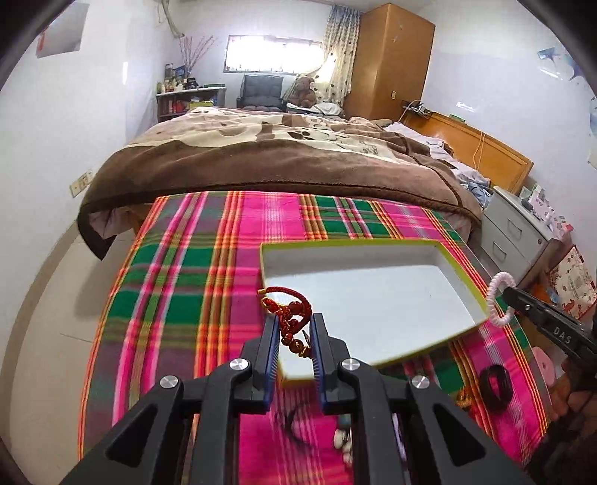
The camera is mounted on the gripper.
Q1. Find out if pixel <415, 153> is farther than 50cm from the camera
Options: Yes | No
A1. Yes

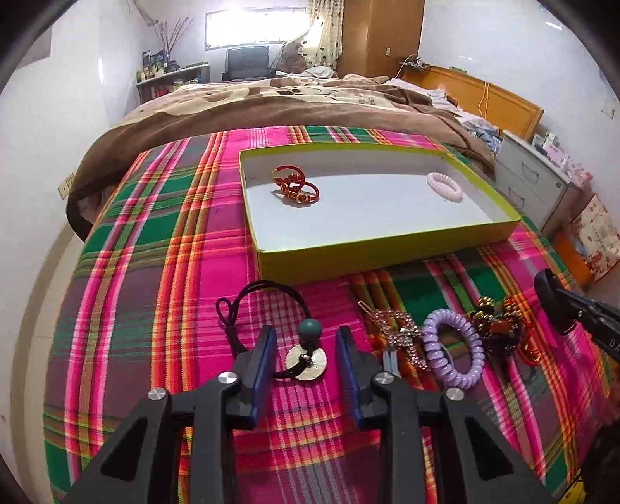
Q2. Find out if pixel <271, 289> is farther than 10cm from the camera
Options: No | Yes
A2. Yes

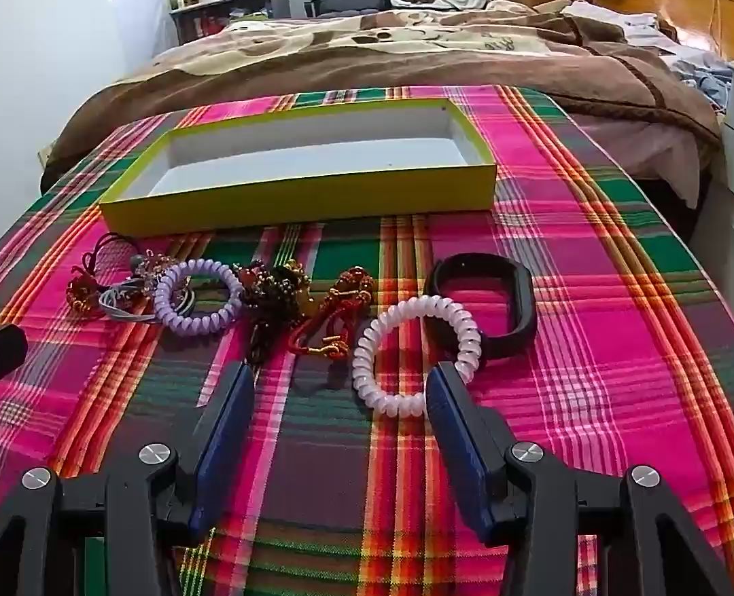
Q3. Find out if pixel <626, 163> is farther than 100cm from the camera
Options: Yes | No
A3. No

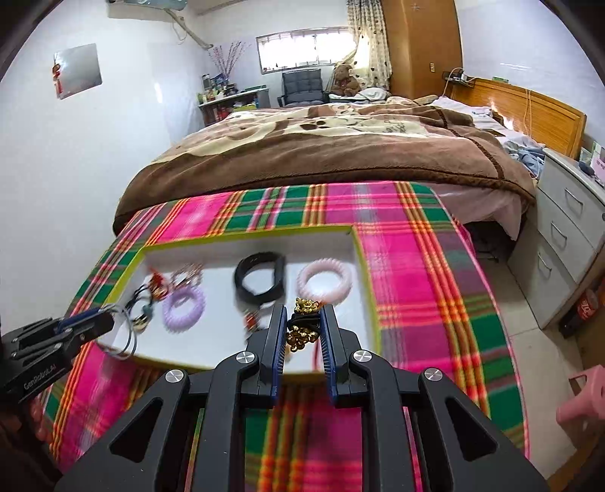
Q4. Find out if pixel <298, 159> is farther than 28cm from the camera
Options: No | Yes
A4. Yes

